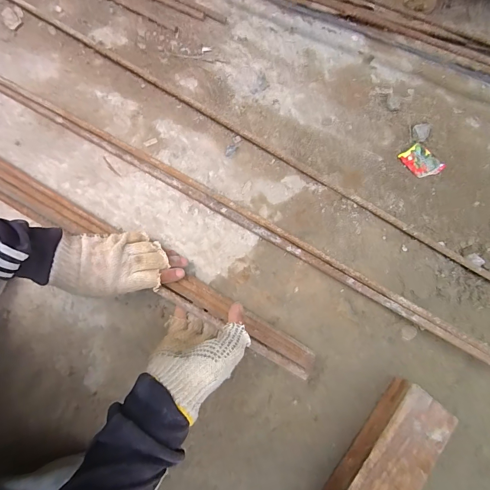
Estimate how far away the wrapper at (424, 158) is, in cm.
55.9
